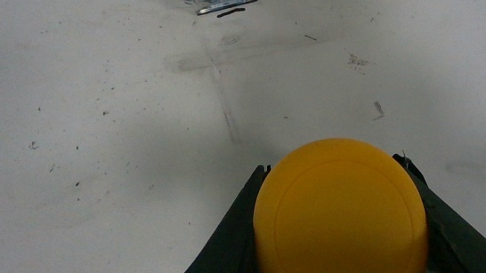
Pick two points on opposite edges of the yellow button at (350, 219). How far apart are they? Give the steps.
Actual size ≈ 3.6 cm
Endpoints: (254, 219), (425, 219)
Size in the image = 425 - 254 = 171 px
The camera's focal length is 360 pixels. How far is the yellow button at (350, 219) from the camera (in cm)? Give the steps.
Distance = focal length * actual size / size in the image = 360 * 3.6 / 171 = 7.6 cm
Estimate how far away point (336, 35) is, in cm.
17.7
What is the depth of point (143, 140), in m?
0.165
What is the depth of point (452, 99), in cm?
16.5
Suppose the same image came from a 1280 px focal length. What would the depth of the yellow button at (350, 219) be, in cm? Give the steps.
Distance = focal length * actual size / size in the image = 1280 * 3.6 / 171 = 26.9 cm
